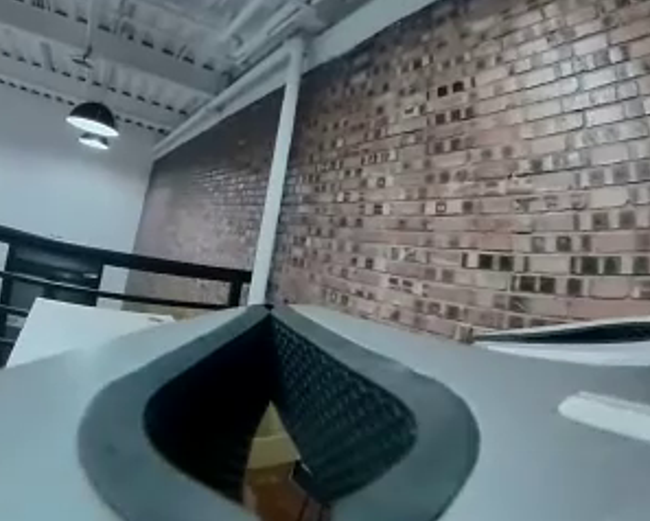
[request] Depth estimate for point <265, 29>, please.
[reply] 1.86 m
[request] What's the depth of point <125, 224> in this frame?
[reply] 5.74 m
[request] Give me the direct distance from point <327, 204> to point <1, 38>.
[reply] 4.96 m
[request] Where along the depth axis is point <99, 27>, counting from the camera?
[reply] 2.35 m
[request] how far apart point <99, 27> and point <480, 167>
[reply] 3.76 m
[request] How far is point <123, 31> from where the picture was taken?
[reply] 2.47 m
